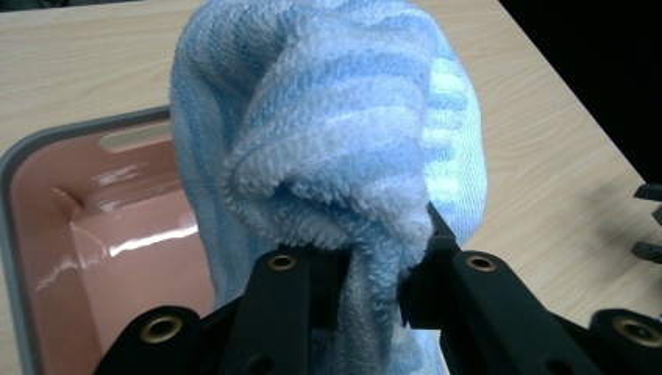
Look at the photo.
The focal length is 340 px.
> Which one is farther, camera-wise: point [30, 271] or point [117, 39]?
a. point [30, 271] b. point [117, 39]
b. point [117, 39]
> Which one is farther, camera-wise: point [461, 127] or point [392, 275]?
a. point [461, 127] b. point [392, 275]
a. point [461, 127]
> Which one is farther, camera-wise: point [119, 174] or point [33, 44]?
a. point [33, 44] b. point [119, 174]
a. point [33, 44]
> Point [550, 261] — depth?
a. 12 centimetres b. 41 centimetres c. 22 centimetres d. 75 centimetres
b. 41 centimetres
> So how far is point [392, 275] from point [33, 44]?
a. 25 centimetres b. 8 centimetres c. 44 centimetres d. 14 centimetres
c. 44 centimetres
